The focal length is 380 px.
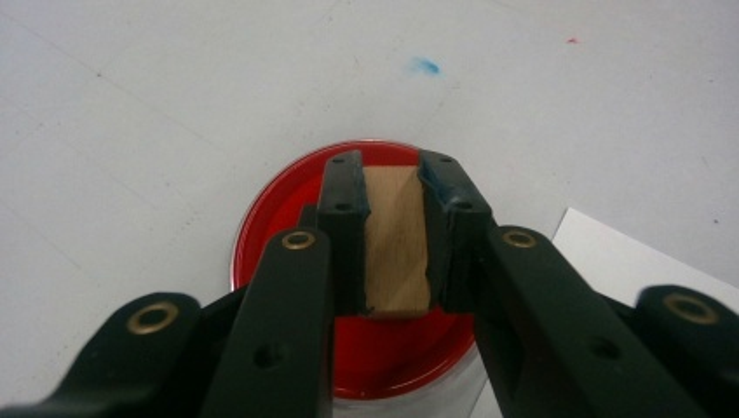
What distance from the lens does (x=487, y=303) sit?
0.076 meters

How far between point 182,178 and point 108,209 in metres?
0.028

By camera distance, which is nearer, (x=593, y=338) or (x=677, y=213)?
(x=593, y=338)

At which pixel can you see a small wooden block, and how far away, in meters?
[396,239], 0.092 meters

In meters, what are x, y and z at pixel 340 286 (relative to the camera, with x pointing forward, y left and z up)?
(0.080, 0.006, -0.016)

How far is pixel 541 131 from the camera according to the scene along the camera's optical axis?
13.7 cm

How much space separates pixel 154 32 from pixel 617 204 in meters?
0.199

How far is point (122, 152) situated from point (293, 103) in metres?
0.068

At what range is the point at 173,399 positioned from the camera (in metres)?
0.050

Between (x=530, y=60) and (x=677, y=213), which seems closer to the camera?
(x=677, y=213)

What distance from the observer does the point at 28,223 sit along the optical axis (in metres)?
0.136

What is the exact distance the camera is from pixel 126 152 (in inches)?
5.69

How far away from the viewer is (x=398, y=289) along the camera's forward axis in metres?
0.088

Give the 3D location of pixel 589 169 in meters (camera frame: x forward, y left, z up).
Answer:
(0.130, -0.076, 0.014)

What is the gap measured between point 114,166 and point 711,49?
0.233 m

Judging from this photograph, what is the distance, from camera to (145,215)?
134 millimetres

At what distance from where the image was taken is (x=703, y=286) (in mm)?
113
